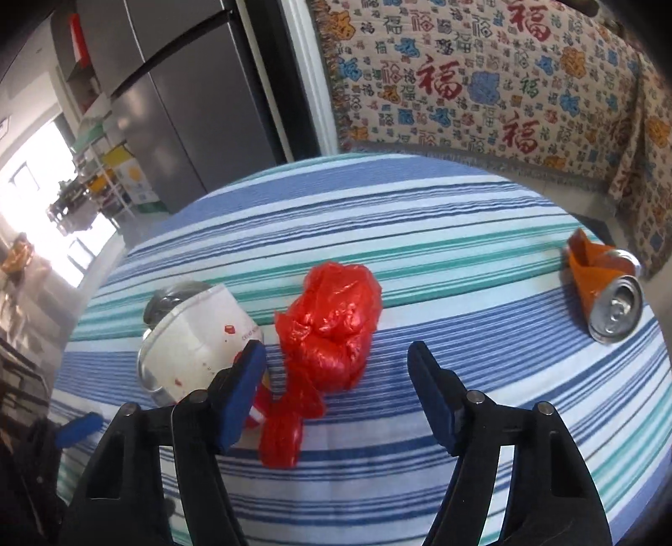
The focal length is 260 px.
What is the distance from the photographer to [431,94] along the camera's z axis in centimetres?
51.3

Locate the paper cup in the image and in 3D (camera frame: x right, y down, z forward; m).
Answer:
(193, 340), at (-0.072, 0.033, 0.116)

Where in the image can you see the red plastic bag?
[332, 324]

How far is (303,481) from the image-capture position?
0.334 feet

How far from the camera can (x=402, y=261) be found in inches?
7.02

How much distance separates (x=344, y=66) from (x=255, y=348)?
2.353ft

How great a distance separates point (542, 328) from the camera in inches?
4.96

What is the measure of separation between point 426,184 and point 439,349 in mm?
164

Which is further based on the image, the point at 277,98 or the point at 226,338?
the point at 277,98

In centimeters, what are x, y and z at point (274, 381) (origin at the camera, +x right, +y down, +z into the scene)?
(-3.4, 6.0, 13.9)

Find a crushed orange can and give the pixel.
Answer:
(605, 294)

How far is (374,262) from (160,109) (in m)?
1.090

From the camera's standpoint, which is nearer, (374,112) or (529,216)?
(529,216)

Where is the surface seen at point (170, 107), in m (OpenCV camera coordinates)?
(-0.617, -0.640, 0.674)

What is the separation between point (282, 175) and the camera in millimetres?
281

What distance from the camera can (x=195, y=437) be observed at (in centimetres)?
5.5

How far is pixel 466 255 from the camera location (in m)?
0.171

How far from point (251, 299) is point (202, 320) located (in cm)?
5.7

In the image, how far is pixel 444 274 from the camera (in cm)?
16.5

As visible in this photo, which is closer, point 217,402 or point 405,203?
point 217,402
